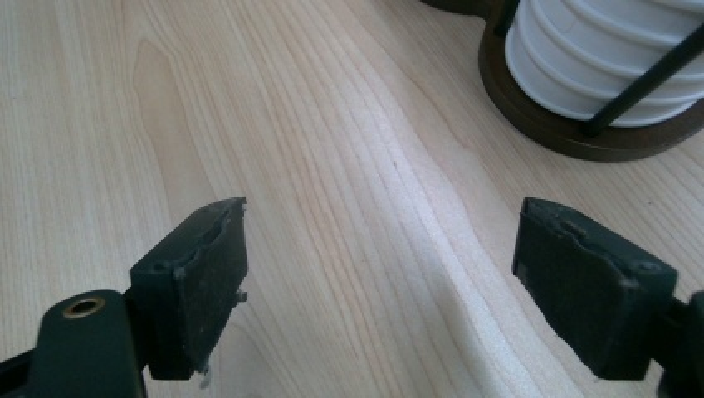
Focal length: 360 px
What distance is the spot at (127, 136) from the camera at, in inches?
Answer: roughly 7.4 inches
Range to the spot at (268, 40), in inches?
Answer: roughly 8.0 inches
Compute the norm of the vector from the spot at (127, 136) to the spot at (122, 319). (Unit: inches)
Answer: roughly 6.2 inches
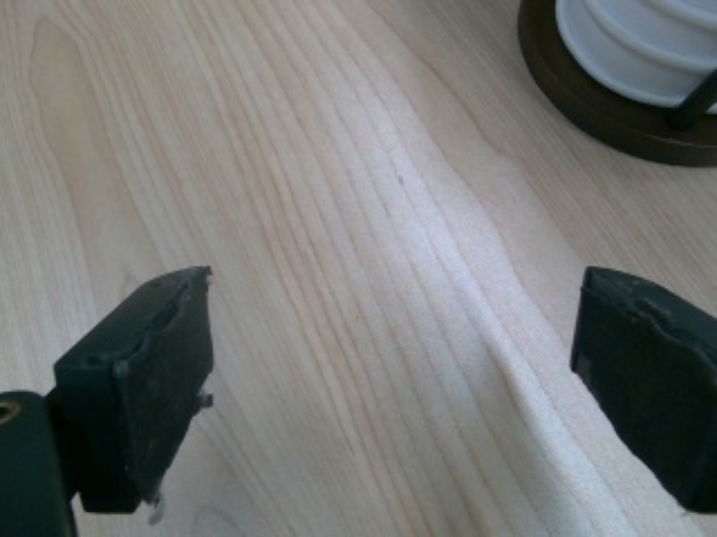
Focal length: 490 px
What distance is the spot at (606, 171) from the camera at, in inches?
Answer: roughly 6.1 inches
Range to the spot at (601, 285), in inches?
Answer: roughly 3.4 inches
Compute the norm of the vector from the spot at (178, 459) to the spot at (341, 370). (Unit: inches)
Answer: roughly 2.1 inches
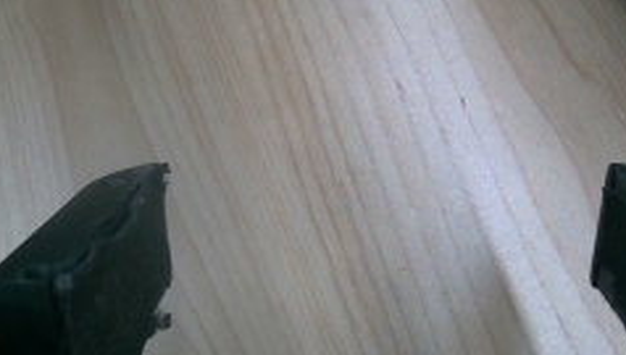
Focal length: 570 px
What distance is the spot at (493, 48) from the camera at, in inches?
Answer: roughly 6.2 inches
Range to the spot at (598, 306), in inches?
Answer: roughly 5.3 inches
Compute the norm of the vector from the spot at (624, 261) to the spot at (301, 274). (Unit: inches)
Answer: roughly 3.0 inches
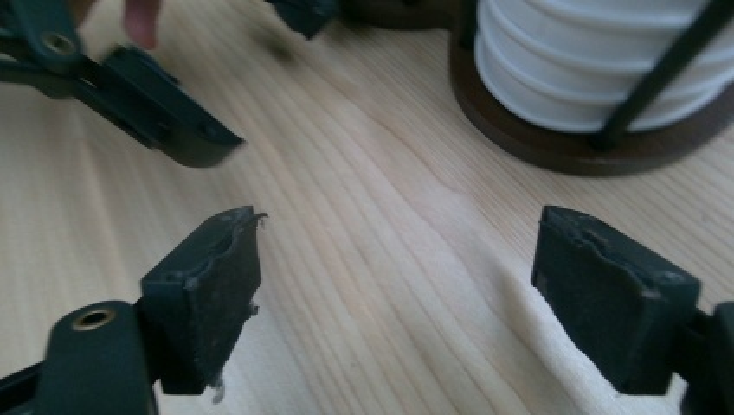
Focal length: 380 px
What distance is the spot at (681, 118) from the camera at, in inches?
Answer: roughly 4.9 inches
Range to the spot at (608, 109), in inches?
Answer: roughly 4.5 inches
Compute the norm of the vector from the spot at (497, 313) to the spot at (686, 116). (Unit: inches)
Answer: roughly 3.6 inches
